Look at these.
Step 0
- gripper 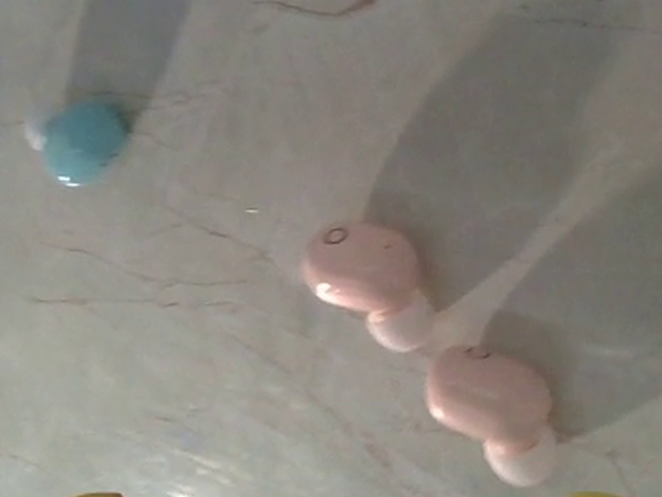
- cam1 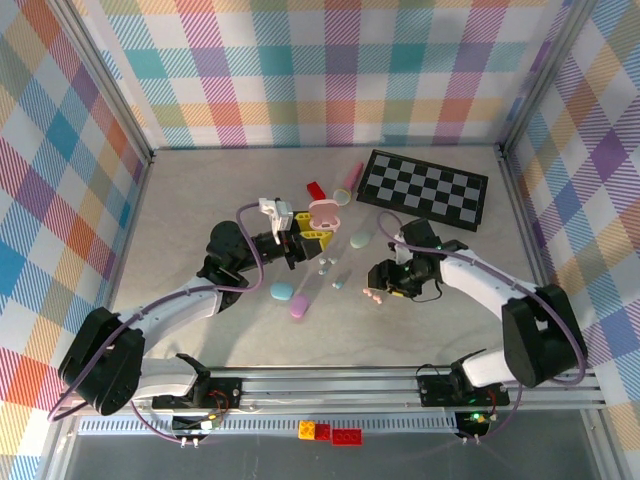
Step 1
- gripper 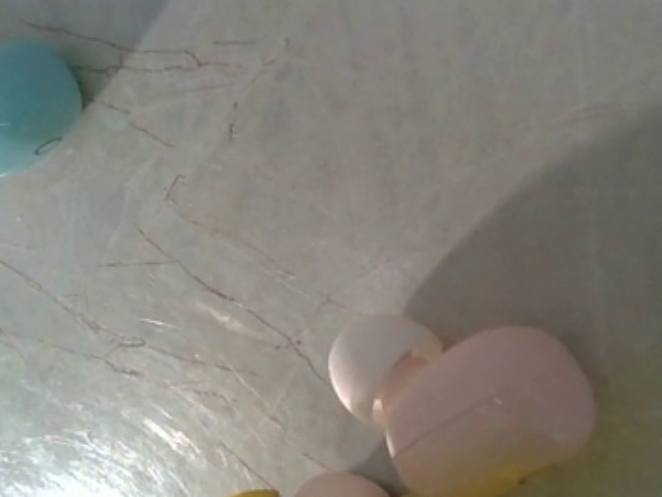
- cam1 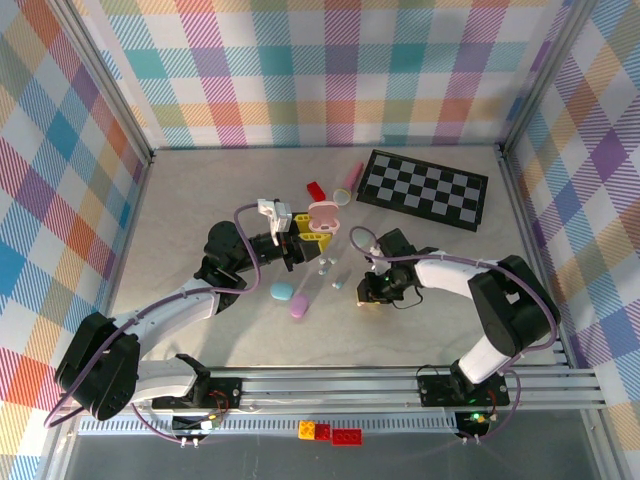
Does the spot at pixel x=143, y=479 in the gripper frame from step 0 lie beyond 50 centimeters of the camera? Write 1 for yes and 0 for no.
0
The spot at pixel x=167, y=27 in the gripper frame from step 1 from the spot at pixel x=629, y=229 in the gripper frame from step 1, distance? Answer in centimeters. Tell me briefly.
That's roughly 5.7 centimeters.
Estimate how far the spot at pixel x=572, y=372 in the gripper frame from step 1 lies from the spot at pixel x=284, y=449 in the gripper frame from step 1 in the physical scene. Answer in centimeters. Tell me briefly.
Looks like 4.5 centimeters.
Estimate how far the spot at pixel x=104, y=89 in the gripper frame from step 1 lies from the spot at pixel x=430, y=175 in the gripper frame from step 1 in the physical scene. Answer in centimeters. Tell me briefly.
It's about 4.8 centimeters.
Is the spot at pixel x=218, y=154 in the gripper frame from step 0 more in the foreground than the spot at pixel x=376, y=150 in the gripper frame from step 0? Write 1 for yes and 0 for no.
0
